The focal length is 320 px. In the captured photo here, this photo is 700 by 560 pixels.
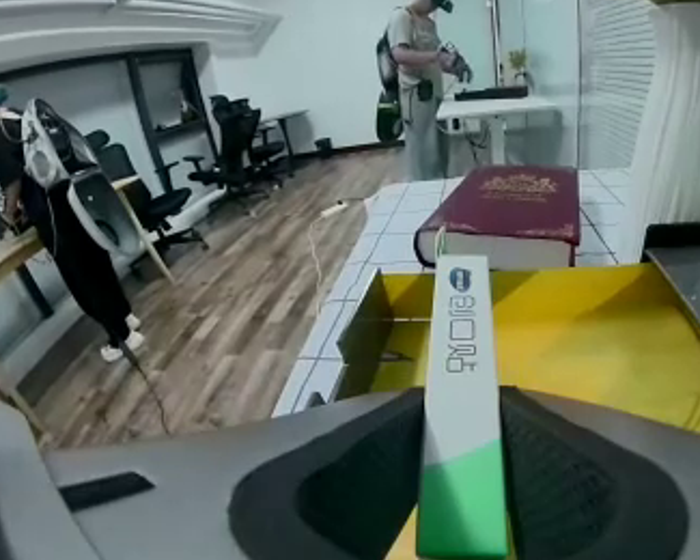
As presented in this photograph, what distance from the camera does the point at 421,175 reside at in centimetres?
223.2

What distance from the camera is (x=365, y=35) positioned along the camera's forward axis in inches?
131.63

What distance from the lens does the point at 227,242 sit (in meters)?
2.74

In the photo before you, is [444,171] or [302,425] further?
[444,171]

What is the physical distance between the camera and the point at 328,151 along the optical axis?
4292mm

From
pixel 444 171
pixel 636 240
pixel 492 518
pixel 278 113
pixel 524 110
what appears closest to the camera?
pixel 492 518

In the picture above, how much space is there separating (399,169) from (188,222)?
7.206 ft

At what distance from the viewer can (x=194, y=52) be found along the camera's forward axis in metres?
3.38

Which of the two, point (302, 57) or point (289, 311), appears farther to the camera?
point (302, 57)

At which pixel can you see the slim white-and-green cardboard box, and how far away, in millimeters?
(462,393), 101 millimeters

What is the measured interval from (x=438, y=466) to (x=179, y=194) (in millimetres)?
2950

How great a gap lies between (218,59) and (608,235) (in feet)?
14.79

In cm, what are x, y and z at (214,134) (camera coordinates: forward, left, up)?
(384.2, 172.4, 167.5)

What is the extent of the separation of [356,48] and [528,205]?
415.3 cm

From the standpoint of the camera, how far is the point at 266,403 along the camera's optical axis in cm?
126.4

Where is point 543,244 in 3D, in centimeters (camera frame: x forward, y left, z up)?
(24.6, -16.5, 2.8)

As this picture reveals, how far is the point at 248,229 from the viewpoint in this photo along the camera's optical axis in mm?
2878

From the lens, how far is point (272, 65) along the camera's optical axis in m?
3.87
